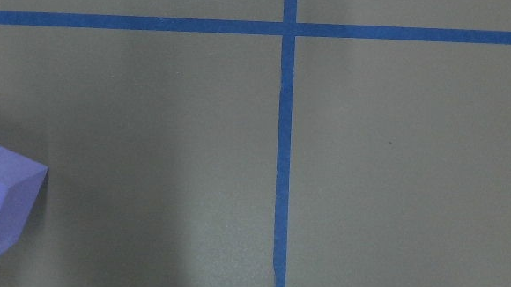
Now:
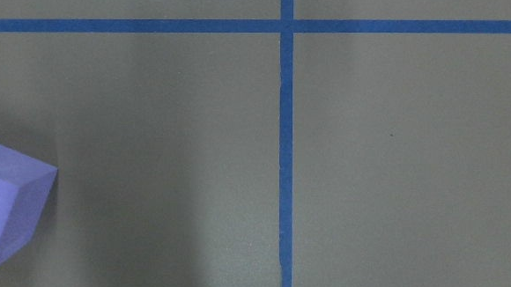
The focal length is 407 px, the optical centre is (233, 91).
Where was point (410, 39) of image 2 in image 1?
[412, 46]
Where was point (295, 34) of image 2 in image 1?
[297, 38]
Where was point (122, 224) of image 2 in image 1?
[113, 227]
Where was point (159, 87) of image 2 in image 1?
[155, 87]
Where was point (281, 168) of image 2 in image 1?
[278, 173]
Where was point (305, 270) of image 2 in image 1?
[298, 277]
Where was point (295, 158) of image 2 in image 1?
[293, 164]
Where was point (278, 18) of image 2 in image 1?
[281, 20]
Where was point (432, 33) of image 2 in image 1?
[434, 41]
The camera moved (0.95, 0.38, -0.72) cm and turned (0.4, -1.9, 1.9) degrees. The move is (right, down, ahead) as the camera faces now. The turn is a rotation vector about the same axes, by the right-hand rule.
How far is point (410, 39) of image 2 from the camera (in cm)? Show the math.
Match in image 1: (412, 46)
Lens distortion: small
Corrected for the turn = (412, 46) rotated by (-0.4, 1.9, -1.9) degrees = (427, 42)
Parallax in x = 427 - 410 = 17 px
Pixels from centre = 427 - 233 = 194 px
Depth = (focal length * move right - pixels from centre * move ahead) / parallax = (407 * 0.95 - 194 * (-0.72)) / 17 = (386.65 - (-139.68)) / 17 = 526.33 / 17 = 31.0 cm
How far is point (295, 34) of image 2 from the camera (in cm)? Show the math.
Match in image 1: (297, 38)
Lens distortion: small
Corrected for the turn = (297, 38) rotated by (-0.4, 1.9, -1.9) degrees = (309, 38)
Parallax in x = 309 - 295 = 14 px
Pixels from centre = 309 - 233 = 76 px
Depth = (focal length * move right - pixels from centre * move ahead) / parallax = (407 * 0.95 - 76 * (-0.72)) / 14 = (386.65 - (-54.72)) / 14 = 441.37 / 14 = 31.5 cm
